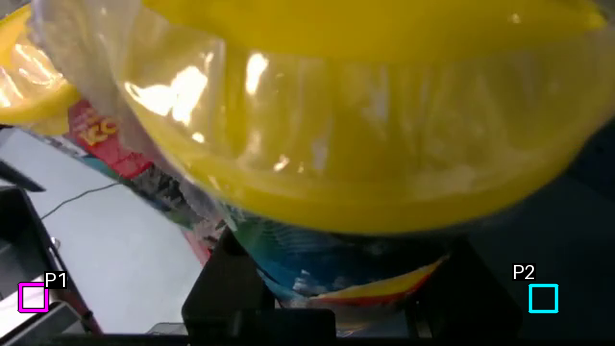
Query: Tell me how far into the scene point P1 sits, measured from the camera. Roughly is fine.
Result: 43 cm
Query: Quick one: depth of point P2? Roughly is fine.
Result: 24 cm
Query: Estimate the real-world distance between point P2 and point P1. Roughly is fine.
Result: 59 cm
